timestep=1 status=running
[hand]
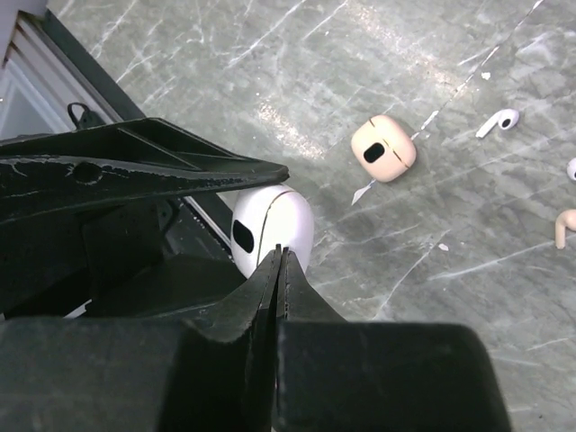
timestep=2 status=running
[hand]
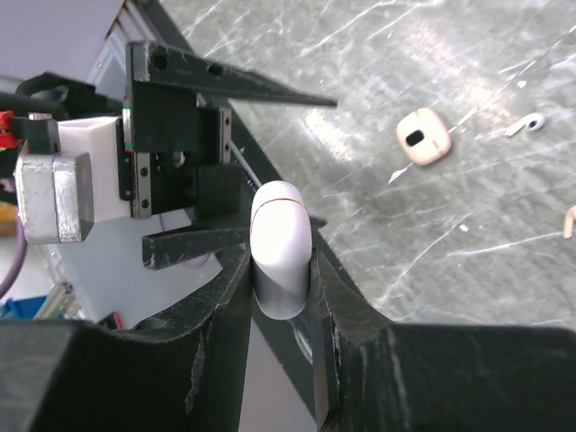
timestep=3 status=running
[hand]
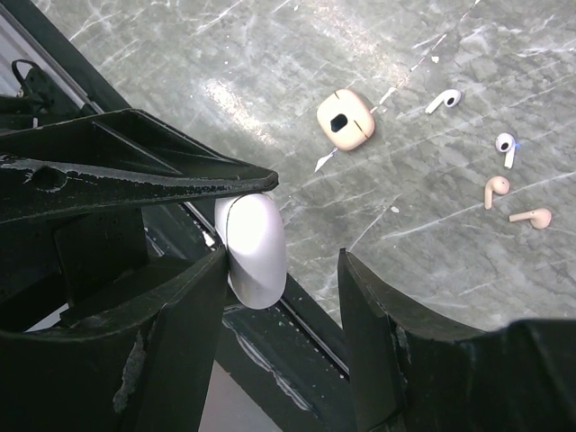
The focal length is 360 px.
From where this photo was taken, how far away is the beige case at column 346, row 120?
~327 millimetres.
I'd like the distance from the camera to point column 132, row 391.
~64 millimetres.
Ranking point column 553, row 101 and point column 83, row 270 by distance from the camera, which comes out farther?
Point column 553, row 101.
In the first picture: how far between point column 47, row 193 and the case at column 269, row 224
~82 millimetres.
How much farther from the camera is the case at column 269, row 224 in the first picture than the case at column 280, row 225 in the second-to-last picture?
28 millimetres.
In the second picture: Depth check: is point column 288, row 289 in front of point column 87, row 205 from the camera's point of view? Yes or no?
Yes.
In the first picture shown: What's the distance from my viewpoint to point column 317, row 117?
~341 millimetres.
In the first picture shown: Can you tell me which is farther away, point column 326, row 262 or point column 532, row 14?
Point column 326, row 262.
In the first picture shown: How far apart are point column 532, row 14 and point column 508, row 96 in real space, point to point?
~58 millimetres.
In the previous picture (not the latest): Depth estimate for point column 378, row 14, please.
~389 millimetres.
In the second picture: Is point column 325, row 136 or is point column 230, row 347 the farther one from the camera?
Point column 325, row 136.
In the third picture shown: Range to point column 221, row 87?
~382 millimetres.
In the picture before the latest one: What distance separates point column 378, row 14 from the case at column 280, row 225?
~360 millimetres.
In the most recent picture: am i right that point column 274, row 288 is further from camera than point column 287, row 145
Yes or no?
No.
